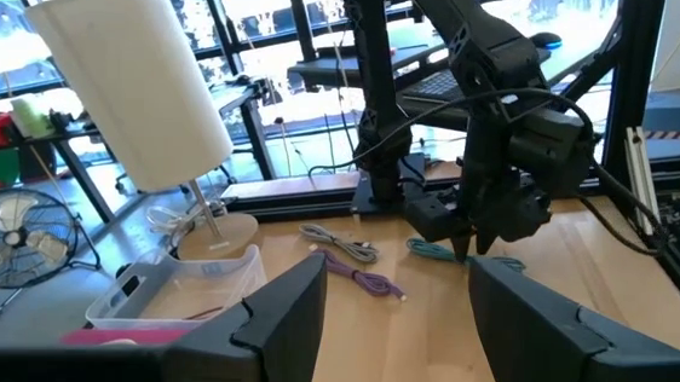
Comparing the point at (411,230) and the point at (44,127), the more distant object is the point at (44,127).
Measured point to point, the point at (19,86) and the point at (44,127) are 1.254 metres apart.
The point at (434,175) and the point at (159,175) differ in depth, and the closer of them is the point at (159,175).
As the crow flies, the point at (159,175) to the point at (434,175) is 0.472 metres.
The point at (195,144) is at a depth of 0.550 metres.
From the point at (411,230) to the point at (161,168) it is 0.381 metres.
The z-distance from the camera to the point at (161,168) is 0.544 metres.
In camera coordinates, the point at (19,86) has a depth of 3.052 metres.
